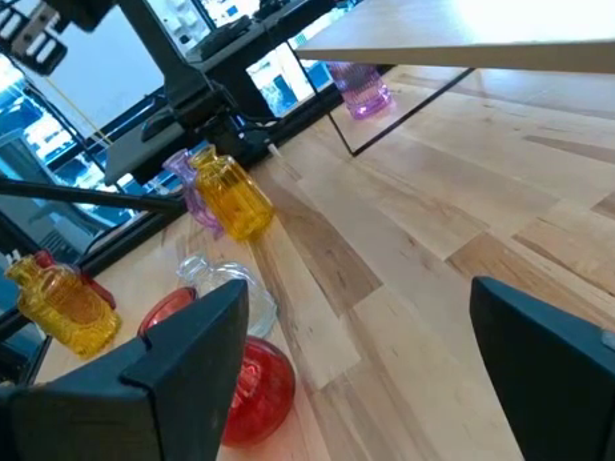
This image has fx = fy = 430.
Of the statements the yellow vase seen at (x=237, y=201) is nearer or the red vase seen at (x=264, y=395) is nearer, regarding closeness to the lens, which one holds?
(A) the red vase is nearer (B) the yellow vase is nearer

A

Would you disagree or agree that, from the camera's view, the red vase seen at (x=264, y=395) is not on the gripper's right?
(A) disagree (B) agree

B

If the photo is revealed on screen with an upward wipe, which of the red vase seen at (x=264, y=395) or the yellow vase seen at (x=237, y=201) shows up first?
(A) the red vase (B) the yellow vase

A

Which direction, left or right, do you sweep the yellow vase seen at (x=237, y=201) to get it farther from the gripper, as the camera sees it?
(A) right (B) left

B

